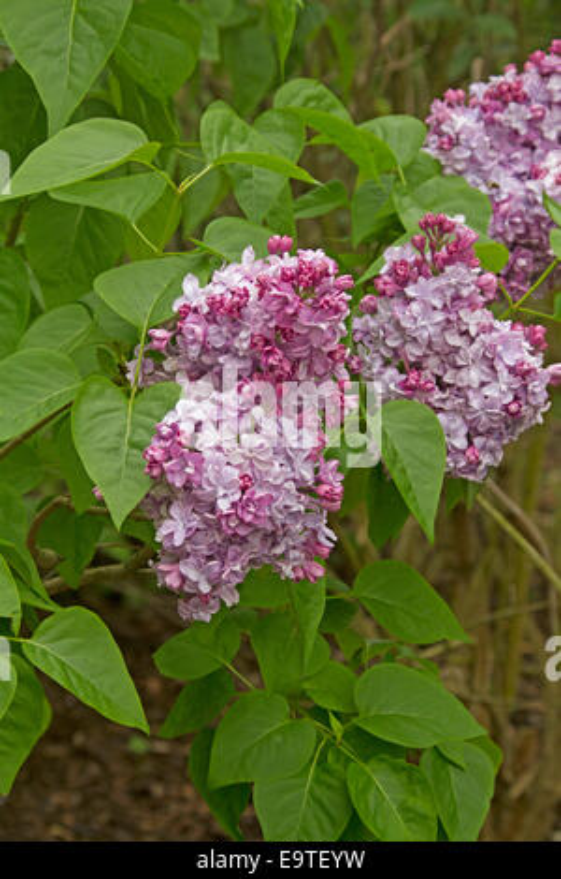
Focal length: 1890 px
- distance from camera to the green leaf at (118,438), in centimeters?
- It's 97.0 cm away.
